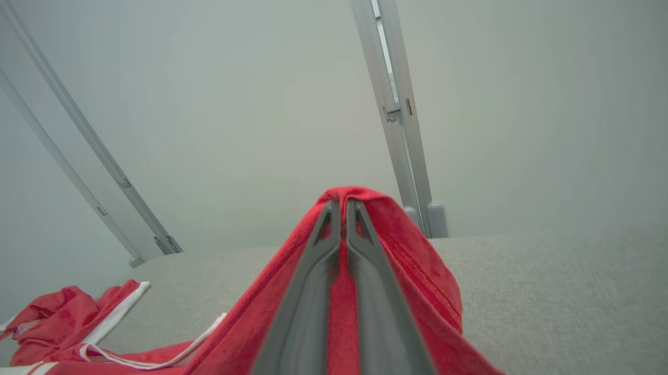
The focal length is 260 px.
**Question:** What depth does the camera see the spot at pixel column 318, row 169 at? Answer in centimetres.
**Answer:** Maybe 68.7 centimetres.

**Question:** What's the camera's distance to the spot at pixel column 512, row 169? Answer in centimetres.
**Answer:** Roughly 55.1 centimetres.

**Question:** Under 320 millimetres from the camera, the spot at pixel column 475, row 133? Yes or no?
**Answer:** No

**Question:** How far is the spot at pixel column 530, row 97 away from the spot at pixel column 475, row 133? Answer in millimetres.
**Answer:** I'd say 113 millimetres.

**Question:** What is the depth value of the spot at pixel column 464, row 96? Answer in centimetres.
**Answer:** It's roughly 51.2 centimetres from the lens.

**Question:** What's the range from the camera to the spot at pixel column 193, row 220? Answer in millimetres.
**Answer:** The camera is 962 millimetres from the spot at pixel column 193, row 220.

